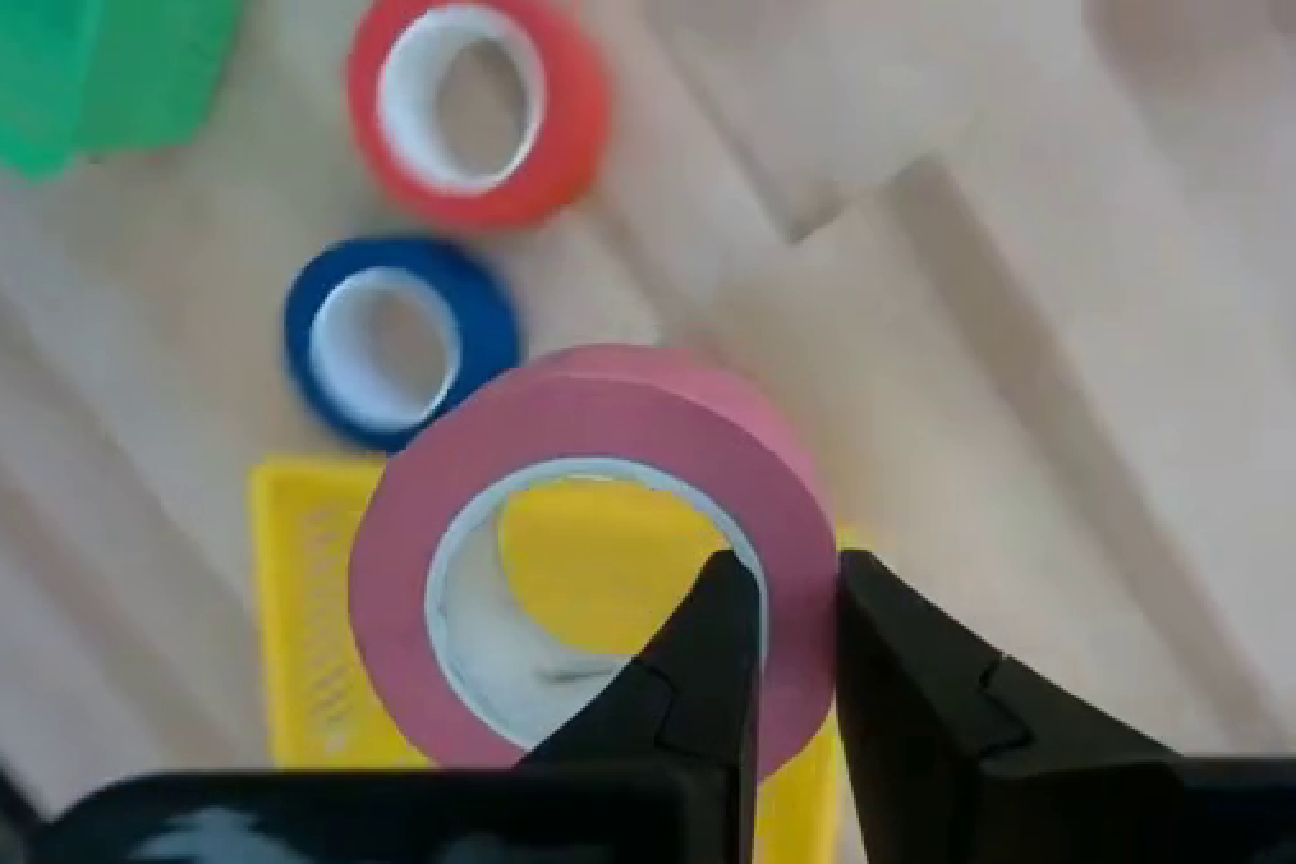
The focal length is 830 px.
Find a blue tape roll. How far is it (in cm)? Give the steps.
Pixel: (407, 267)
Edge pixels: (303, 393), (481, 263)
Span in the image = sqrt((481 - 303)**2 + (393 - 263)**2) = 220 px
Actual span ~ 6.1 cm
Depth = focal length * actual span / span in the image = 830 * 6.1 / 220 = 23.0 cm
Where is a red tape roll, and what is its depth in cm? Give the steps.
Pixel: (417, 52)
Edge pixels: (351, 115), (609, 115)
Span in the image = 609 - 351 = 258 px
Actual span ~ 6.5 cm
Depth = focal length * actual span / span in the image = 830 * 6.5 / 258 = 20.9 cm
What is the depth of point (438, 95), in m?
0.229
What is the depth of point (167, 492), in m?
0.276
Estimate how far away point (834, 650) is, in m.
0.098
